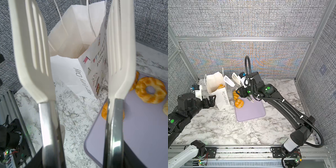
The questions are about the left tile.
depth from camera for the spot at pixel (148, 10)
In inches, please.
15.6 in, roughly.
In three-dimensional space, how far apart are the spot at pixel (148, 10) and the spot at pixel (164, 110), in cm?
Roughly 39.5 cm.
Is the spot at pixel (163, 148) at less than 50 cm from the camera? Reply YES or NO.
YES.
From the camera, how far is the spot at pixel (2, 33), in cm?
The depth is 45.9 cm.
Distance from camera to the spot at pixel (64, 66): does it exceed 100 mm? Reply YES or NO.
YES.
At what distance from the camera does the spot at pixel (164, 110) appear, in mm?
Estimated at 316 mm.
